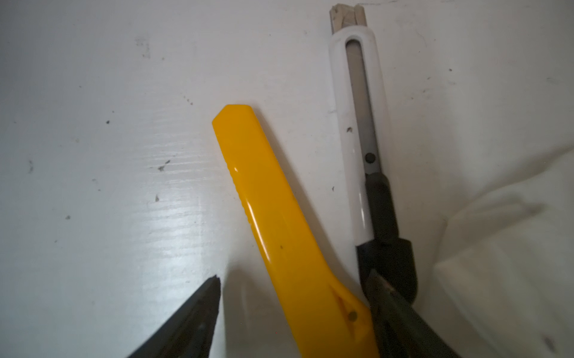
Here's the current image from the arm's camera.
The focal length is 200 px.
The hand-frame displacement from the fingertips to the white art knife near x=353, y=124 is 34mm right, 62mm up and 50mm forward.
In the wrist camera view, aligning the jaws with the yellow art knife near x=269, y=211 takes a move of 11mm left and 31mm up.
In the gripper's forward direction, the gap from the tips to the yellow art knife near x=269, y=211 measures 17mm.
